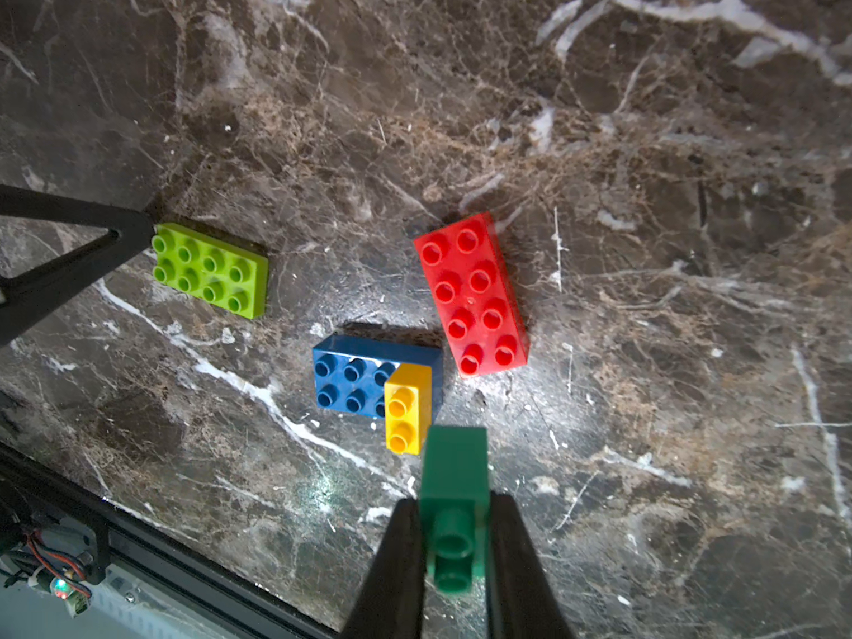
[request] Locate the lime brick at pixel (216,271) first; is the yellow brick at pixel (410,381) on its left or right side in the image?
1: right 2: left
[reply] 1: right
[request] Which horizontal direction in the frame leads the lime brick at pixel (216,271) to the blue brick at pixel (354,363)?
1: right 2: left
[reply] 1: right
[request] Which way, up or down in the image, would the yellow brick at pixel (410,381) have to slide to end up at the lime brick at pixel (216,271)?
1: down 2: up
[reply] 2: up
